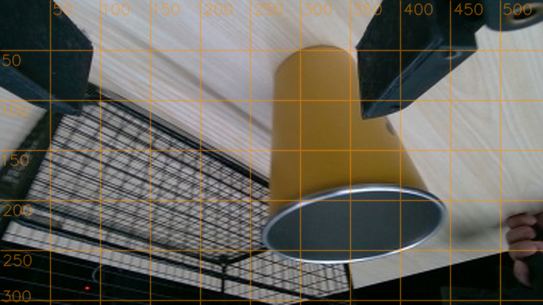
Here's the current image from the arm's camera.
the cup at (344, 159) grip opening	0.07 meters
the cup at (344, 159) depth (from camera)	0.14 meters
